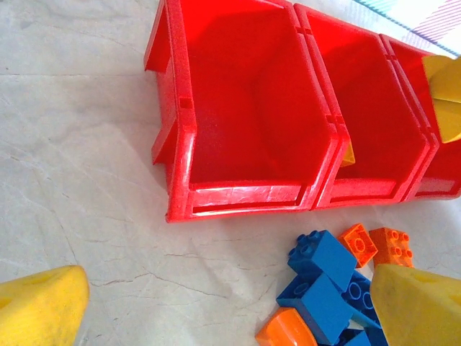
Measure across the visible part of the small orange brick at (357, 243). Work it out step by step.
Actual size ~ 3.5 cm
Edge pixels: (348, 229), (369, 260)
Apparent size = sqrt((369 - 348)**2 + (260 - 229)**2) = 37 px
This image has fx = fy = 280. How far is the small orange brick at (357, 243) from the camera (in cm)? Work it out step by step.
Distance = focal length * actual size / apparent size = 280 * 3.5 / 37 = 26.5 cm
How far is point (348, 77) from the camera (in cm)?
32.8
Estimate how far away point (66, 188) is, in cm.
18.8
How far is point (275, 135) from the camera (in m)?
0.263
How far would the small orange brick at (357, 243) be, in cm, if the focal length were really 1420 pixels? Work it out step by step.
Distance = focal length * actual size / apparent size = 1420 * 3.5 / 37 = 134.3 cm
